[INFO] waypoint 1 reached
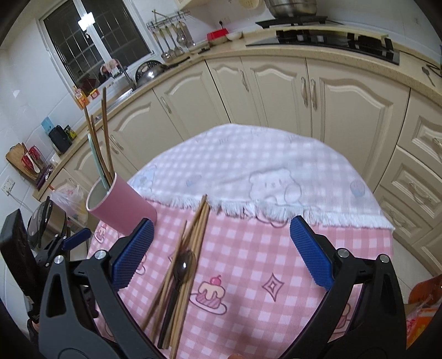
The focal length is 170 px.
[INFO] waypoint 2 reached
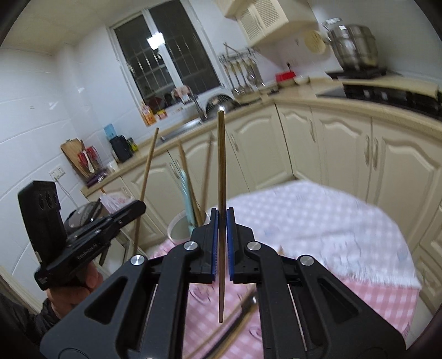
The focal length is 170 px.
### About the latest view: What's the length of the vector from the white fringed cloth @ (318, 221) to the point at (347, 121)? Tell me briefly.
58.7 cm

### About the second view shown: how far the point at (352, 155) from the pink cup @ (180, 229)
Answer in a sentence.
The distance is about 81.8 cm.

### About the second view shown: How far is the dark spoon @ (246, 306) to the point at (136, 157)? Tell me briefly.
Roughly 129.3 cm in a straight line.

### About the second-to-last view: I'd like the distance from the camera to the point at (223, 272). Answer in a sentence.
That's 19.0 cm.

